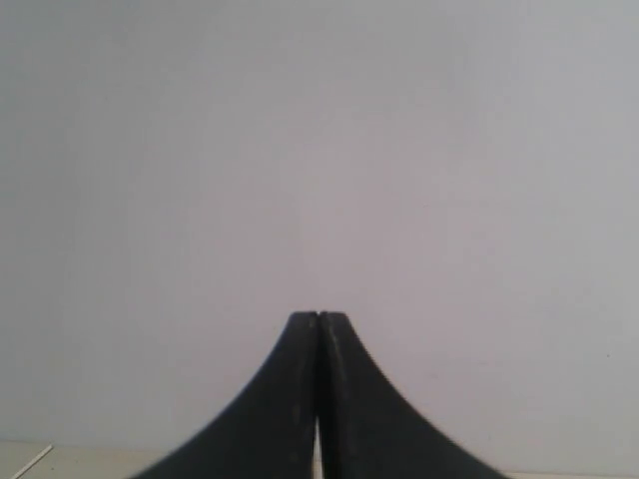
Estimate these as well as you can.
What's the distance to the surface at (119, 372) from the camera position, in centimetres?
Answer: Approximately 66.6 centimetres
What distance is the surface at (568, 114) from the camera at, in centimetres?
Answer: Approximately 63.9 centimetres
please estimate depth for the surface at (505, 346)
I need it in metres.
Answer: Approximately 0.666 metres
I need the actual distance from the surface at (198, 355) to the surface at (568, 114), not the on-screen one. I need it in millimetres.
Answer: Approximately 580 millimetres
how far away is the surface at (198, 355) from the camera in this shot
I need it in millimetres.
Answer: Approximately 664 millimetres
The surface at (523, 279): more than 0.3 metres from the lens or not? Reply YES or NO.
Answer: YES
